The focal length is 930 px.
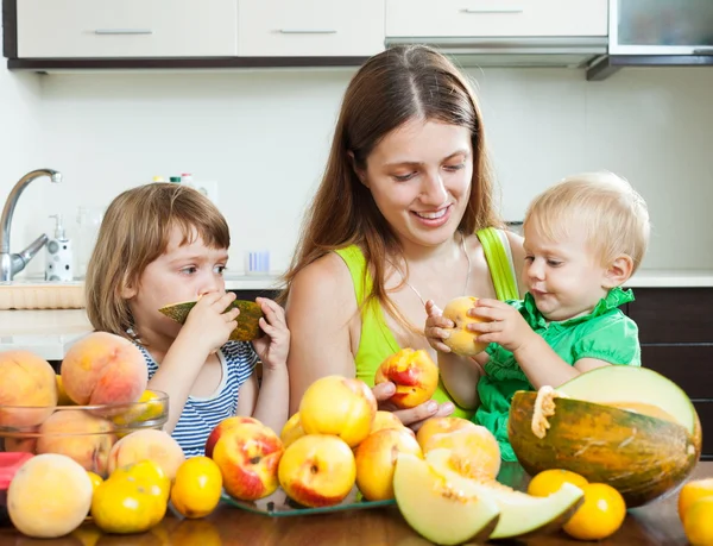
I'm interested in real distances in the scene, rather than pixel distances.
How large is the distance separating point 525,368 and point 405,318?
1.24 ft

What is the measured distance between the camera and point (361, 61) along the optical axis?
336 centimetres

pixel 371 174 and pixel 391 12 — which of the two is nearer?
pixel 371 174

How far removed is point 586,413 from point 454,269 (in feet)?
3.29

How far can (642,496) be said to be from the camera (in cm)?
80

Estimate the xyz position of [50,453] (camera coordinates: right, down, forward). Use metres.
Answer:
(-0.25, 0.15, 0.77)

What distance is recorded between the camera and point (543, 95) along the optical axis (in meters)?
3.67

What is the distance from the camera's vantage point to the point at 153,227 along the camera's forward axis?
1.56 meters

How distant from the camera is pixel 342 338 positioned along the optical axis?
5.50ft

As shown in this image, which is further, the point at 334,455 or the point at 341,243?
the point at 341,243

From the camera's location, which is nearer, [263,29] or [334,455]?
[334,455]

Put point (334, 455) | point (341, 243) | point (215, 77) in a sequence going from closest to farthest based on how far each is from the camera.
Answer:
1. point (334, 455)
2. point (341, 243)
3. point (215, 77)

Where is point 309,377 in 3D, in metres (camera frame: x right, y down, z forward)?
(-0.08, 0.18, 1.63)

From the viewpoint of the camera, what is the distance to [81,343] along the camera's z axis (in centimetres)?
84

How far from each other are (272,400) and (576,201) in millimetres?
619

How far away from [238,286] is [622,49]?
158 cm

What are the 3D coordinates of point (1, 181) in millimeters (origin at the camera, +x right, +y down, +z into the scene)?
(-1304, -336, 3408)

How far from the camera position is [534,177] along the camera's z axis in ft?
12.1

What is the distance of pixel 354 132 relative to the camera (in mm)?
1665

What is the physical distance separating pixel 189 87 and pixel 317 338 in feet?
7.55

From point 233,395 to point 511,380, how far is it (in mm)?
490

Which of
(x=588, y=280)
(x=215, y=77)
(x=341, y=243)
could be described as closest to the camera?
(x=588, y=280)

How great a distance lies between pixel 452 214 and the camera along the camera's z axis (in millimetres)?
1602
